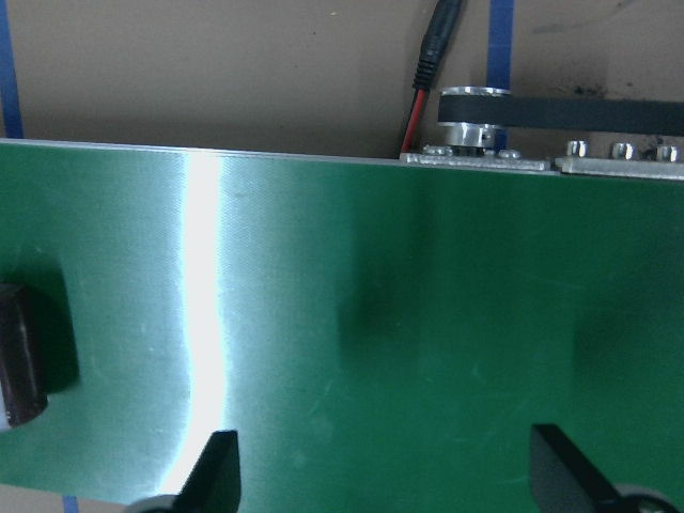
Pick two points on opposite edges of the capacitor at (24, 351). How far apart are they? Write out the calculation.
Actual size ≈ 5.3 cm
Opposite edges: (24, 288), (24, 423)
Size in the image = 423 − 288 = 135 px
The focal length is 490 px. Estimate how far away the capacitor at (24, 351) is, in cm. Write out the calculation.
Depth = focal length × actual size ÷ size in the image = 490 × 5.3 ÷ 135 = 19.2 cm
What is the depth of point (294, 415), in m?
0.192
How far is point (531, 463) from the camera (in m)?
0.141
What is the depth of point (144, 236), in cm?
18.4
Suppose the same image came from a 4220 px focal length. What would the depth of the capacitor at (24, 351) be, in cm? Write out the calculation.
Depth = focal length × actual size ÷ size in the image = 4220 × 5.3 ÷ 135 = 165.7 cm
